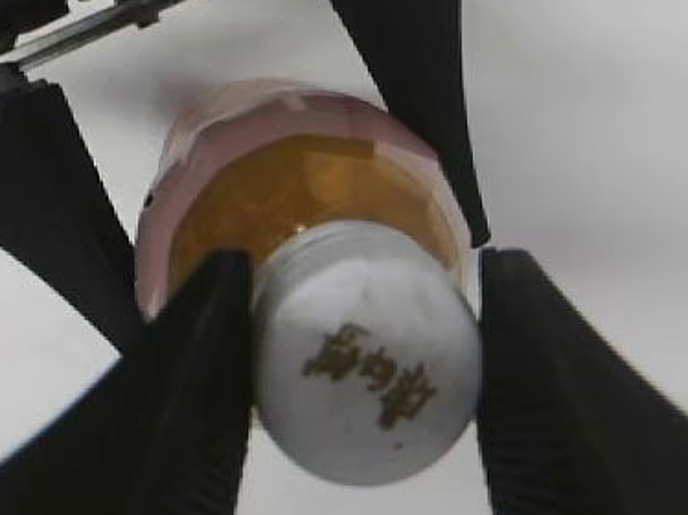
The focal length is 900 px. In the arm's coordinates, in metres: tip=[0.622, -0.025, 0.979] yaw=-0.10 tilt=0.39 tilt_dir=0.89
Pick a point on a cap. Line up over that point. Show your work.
Cap: at (372, 363)
Spot straight below the gripper: (369, 324)
Error right in the picture ≈ -0.003 m
Error up in the picture ≈ 0.000 m
Picture right, in the arm's axes = (cos(yaw), sin(yaw)) = (cos(-0.10), sin(-0.10)) = (0.995, -0.100)
Picture up, in the arm's axes = (-sin(yaw), cos(yaw)) = (0.100, 0.995)
Move = error right * picture right + error up * picture up = -0.003 * (0.995, -0.100) + 0.000 * (0.100, 0.995) = (-0.003, 0.000) m
Goal = tip + move = (0.622, -0.025) + (-0.003, 0.000) = (0.619, -0.025) m
Length of the move = sqrt((-0.003)^2 + 0.000^2) = 0.003 m
Already lined up (within 0.02 m)? 0.003 < 0.02, so yes
